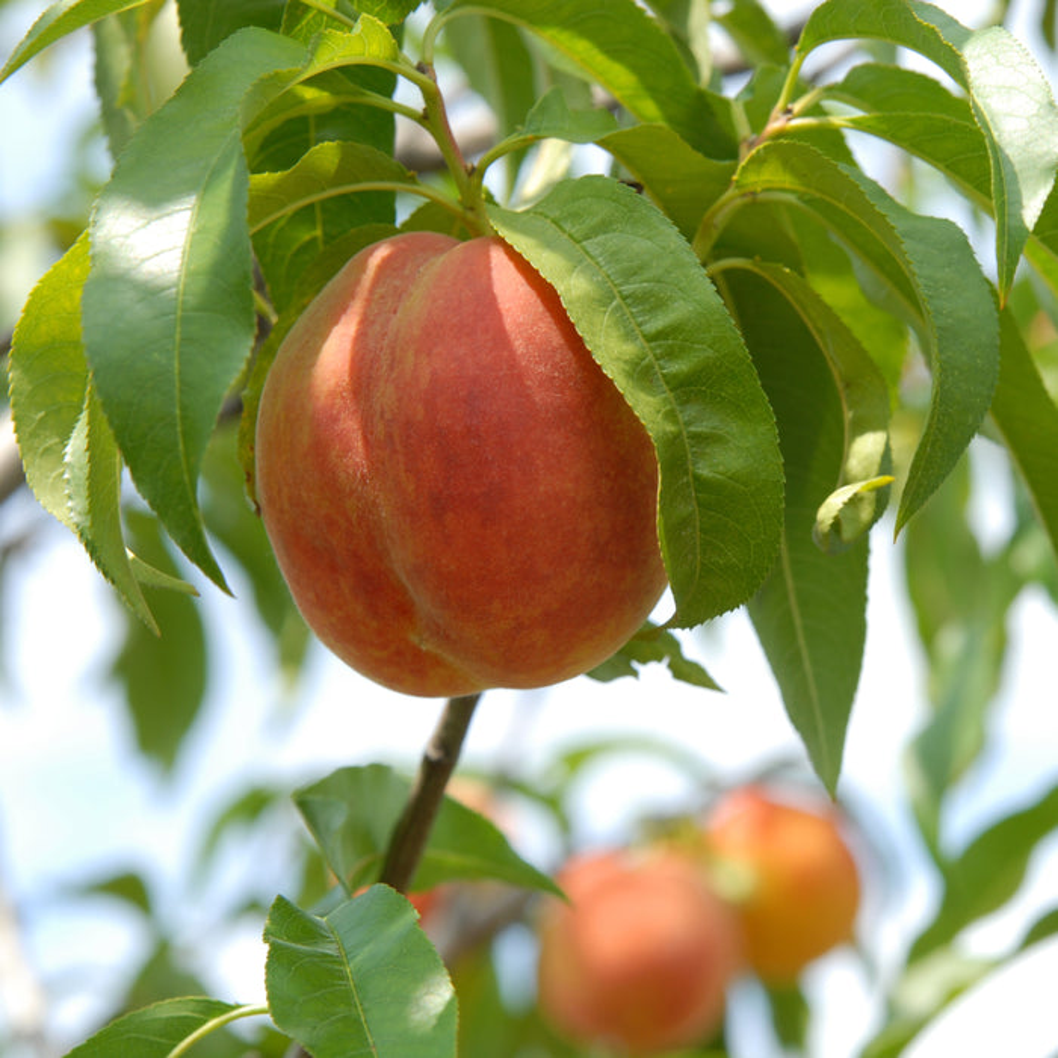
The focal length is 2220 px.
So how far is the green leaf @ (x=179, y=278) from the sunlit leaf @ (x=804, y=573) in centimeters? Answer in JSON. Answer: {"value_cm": 15.2}
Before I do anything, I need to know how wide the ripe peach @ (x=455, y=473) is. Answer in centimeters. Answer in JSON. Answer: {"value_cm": 7.6}
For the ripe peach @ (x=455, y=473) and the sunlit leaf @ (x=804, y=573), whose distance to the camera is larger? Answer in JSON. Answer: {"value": "sunlit leaf"}
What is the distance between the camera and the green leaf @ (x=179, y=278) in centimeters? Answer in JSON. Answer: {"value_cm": 33.3}
